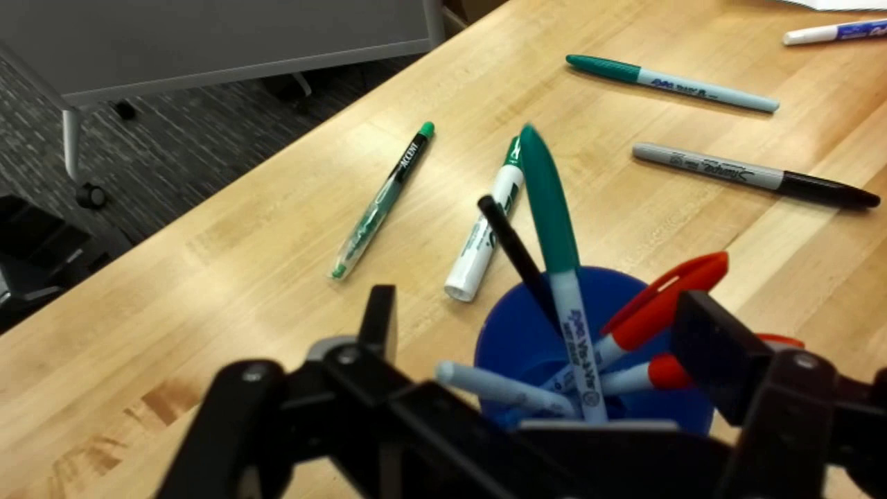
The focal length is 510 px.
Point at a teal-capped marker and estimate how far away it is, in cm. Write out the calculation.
Location: (614, 70)
Opposite edges: (566, 59), (779, 105)
Span in pixels = sqrt((779 - 566)**2 + (105 - 59)**2) = 218 px
Physical span ~ 14.4 cm
Distance from the camera = focal length * physical span / span in pixels = 510 * 14.4 / 218 = 33.7 cm
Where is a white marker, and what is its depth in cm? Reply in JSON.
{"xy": [497, 389], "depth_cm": 16.2}
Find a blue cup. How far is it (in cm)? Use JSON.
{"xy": [522, 348], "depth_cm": 20.4}
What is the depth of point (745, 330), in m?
0.129
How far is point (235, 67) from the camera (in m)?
1.540
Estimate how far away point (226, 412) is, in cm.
9.4
